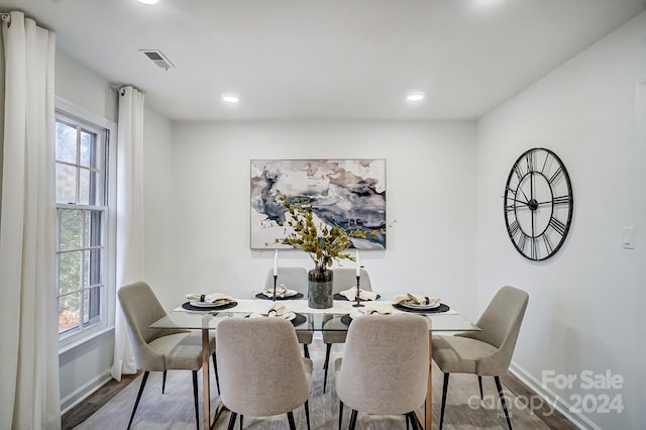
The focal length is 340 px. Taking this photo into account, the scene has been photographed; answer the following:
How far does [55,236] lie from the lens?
2.21 meters

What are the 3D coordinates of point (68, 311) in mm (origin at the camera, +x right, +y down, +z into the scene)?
(-1969, 745, 2633)

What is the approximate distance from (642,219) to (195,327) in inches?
105

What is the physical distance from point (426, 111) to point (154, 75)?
104 inches

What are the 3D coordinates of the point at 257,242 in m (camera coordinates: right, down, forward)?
(-0.76, 0.32, 3.98)

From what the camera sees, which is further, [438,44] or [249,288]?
[249,288]

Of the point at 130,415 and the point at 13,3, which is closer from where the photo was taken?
the point at 13,3

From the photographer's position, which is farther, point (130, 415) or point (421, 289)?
point (421, 289)

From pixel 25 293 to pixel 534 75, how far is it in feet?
12.7

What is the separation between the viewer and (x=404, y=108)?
357 cm

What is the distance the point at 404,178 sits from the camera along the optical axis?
3.99 metres

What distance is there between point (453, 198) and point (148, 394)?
3562mm

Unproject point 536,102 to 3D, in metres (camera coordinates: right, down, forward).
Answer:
(1.80, -0.95, 2.88)

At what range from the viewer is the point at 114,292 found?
3006 millimetres

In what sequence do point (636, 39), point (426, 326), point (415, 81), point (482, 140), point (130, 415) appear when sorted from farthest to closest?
point (482, 140), point (415, 81), point (130, 415), point (636, 39), point (426, 326)

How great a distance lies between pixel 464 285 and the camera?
156 inches

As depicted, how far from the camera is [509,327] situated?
2.15m

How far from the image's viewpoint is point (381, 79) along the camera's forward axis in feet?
9.33

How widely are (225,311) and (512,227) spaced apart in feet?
8.67

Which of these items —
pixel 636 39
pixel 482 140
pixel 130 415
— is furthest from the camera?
pixel 482 140

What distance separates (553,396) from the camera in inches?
102

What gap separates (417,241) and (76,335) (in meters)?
3.36

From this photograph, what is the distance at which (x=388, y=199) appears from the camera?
3986 millimetres
